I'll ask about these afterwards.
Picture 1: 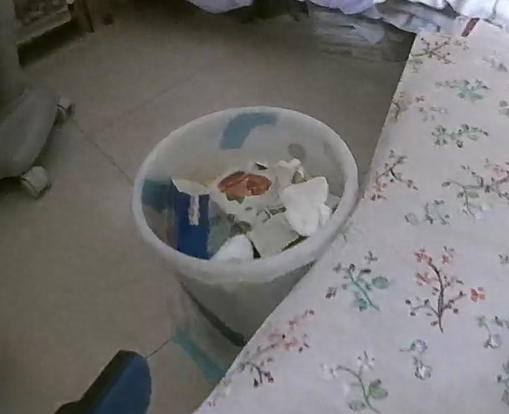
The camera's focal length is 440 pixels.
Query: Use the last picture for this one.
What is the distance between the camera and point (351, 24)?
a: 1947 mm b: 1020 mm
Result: b
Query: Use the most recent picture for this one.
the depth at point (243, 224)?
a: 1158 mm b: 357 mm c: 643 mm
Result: b
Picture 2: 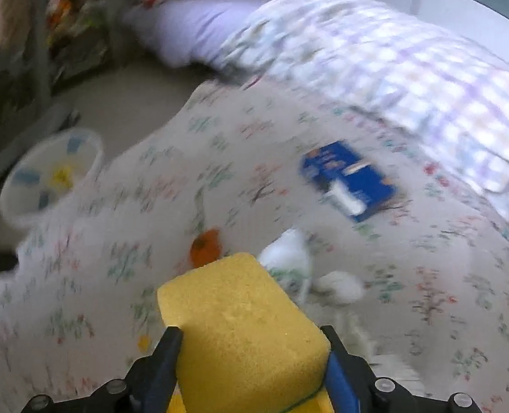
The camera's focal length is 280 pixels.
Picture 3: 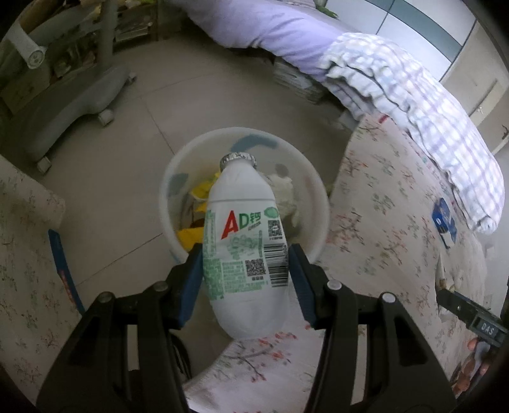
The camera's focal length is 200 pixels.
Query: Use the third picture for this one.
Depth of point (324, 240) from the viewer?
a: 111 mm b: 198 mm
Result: b
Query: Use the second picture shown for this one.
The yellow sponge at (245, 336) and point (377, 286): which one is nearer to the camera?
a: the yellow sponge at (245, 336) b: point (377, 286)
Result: a
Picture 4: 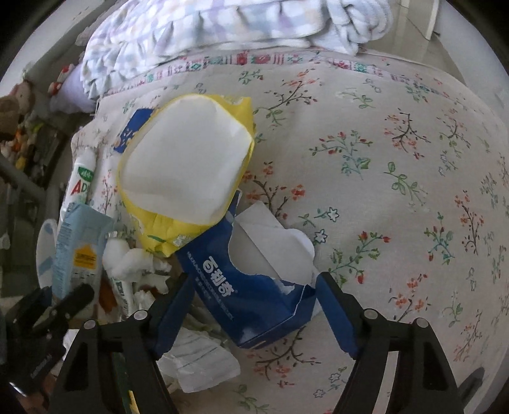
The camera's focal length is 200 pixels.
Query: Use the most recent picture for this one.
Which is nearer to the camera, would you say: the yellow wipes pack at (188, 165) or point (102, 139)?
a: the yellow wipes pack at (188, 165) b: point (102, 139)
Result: a
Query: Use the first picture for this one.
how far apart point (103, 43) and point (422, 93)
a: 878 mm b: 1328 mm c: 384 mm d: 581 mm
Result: b
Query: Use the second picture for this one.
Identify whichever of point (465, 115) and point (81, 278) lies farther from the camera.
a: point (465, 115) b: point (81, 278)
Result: a
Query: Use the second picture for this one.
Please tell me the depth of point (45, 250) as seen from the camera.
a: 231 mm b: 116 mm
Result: a
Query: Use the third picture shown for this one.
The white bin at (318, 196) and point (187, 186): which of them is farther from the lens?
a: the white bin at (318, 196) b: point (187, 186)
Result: b
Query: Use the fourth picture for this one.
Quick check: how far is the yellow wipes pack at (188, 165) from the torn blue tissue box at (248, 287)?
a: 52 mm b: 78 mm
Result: b
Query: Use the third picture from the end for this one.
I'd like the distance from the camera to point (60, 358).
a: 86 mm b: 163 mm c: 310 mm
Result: b
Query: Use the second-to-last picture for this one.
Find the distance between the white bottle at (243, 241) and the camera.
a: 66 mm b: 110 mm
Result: b
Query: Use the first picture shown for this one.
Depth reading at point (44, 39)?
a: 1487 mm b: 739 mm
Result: a
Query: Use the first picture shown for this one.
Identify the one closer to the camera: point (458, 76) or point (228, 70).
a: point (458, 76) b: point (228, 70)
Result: a
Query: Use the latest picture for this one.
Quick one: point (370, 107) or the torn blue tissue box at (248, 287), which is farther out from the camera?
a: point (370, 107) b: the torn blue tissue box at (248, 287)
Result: a
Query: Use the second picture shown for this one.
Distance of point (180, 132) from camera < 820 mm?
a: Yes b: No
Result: a
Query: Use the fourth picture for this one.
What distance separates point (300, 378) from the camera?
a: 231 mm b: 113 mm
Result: b
